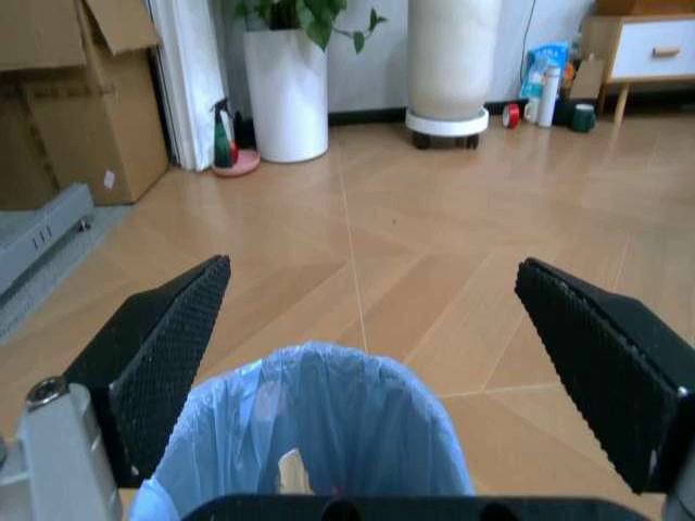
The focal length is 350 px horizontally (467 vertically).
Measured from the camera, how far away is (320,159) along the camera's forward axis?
5.427ft

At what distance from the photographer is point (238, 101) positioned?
1908 millimetres

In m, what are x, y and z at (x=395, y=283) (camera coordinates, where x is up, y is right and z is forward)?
(-0.040, 0.129, 0.901)

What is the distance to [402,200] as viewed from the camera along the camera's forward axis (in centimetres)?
128.4

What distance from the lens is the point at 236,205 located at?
1.294 m

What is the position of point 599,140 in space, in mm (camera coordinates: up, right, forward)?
(448, 1244, 1717)

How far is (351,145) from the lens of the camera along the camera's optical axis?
1.793 metres

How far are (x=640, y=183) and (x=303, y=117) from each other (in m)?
1.339

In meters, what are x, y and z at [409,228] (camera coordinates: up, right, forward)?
(0.082, 0.205, 1.120)

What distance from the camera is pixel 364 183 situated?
4.613ft

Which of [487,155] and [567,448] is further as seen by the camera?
[487,155]

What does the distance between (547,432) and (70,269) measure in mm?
1223

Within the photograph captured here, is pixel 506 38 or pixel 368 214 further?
pixel 506 38

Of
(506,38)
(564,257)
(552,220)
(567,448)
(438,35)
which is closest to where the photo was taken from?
(567,448)

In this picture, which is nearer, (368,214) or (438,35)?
(368,214)

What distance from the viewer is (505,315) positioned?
2.617ft

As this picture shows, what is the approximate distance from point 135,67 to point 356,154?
0.945 m

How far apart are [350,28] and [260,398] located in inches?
74.15

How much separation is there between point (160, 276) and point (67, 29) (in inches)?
26.36

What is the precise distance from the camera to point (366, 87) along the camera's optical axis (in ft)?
6.735

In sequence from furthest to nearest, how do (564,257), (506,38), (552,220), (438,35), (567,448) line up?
(506,38) > (438,35) > (552,220) > (564,257) > (567,448)

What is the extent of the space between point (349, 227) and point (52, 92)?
103.2 cm

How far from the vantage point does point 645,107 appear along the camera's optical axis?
2.143 meters
